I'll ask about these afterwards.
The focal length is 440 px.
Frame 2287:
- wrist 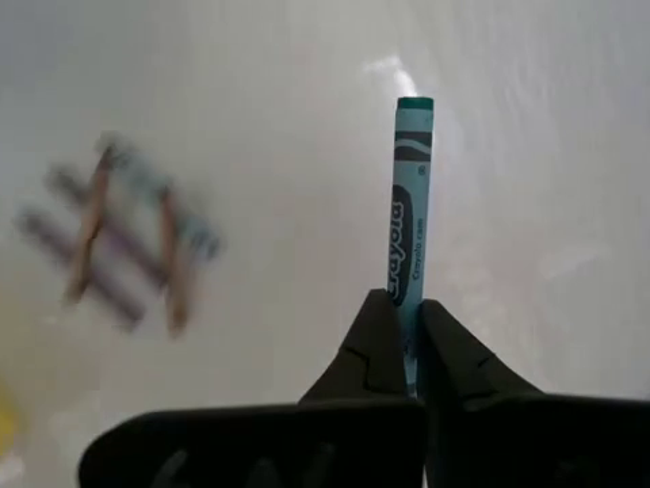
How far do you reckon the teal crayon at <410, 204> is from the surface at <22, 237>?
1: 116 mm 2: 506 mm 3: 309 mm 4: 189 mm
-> 3
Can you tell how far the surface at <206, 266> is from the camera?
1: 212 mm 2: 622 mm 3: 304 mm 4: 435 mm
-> 3
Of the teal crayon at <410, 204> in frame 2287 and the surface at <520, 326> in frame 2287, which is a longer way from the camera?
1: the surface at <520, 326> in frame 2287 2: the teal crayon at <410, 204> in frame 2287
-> 1
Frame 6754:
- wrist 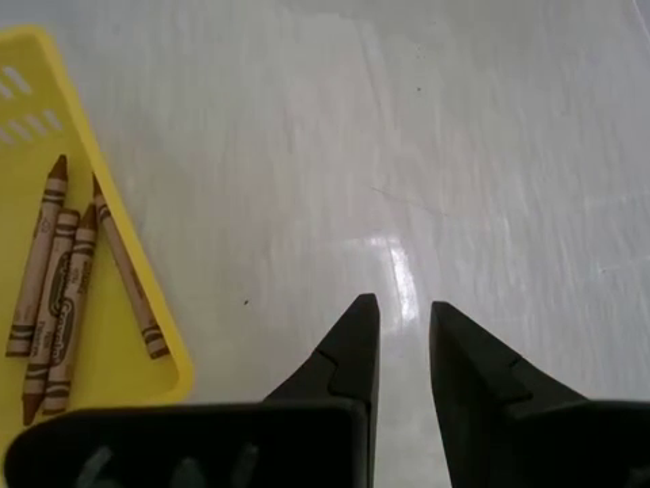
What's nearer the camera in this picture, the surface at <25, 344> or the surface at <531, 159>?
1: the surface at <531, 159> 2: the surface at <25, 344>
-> 2
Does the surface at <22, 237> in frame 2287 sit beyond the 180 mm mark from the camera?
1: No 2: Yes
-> 2
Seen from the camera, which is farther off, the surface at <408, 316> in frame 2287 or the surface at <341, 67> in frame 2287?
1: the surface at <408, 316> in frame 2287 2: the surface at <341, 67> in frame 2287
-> 2
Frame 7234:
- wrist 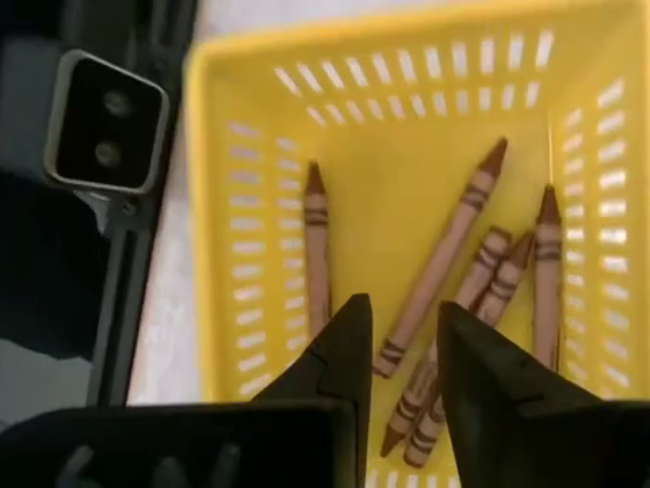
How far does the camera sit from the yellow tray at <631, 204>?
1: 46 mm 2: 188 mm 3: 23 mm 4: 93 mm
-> 4
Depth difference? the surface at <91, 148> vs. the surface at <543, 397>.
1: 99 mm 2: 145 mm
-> 1
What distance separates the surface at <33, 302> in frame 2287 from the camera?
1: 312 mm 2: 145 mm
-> 1
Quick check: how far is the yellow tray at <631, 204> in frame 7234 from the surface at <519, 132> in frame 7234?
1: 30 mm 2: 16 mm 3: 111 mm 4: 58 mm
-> 4
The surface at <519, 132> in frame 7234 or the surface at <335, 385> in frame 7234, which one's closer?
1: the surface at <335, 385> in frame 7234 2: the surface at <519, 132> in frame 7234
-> 1
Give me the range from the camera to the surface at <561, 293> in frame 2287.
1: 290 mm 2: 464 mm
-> 1
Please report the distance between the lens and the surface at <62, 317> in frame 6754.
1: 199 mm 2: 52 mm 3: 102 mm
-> 1
